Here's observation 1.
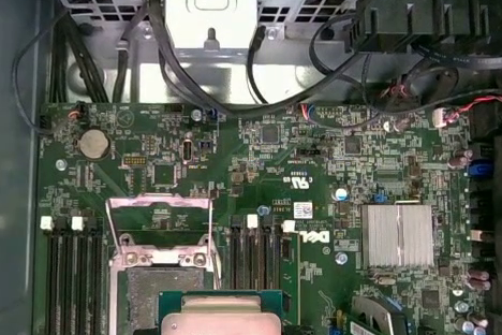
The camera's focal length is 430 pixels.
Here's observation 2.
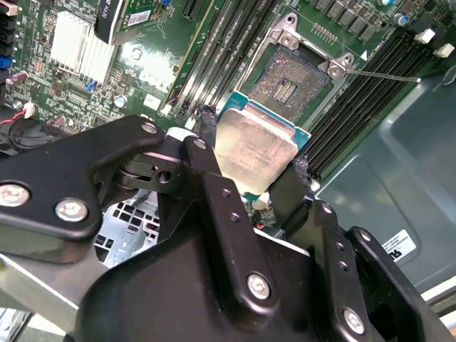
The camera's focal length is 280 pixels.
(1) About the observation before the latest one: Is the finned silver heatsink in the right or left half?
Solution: Right
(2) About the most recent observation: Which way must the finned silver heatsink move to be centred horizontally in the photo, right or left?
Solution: Right
